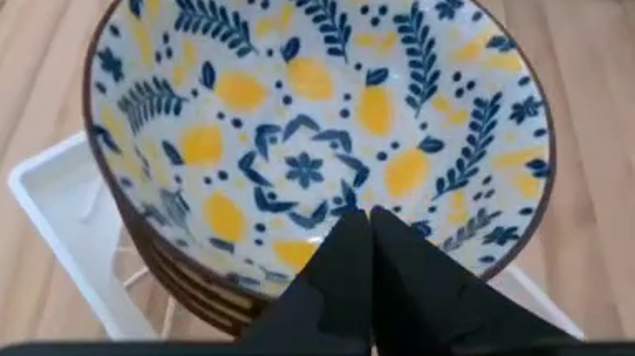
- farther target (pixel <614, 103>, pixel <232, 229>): Pixel <614, 103>
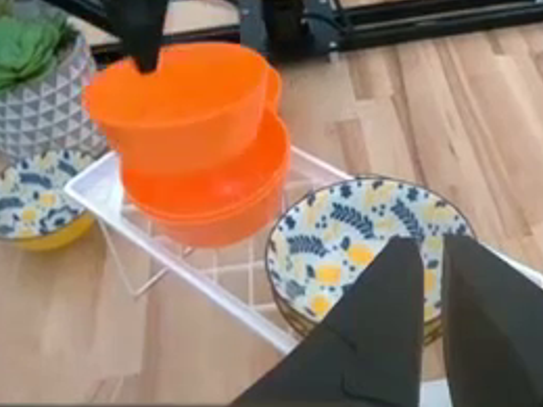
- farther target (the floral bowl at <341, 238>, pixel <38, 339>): Pixel <38, 339>
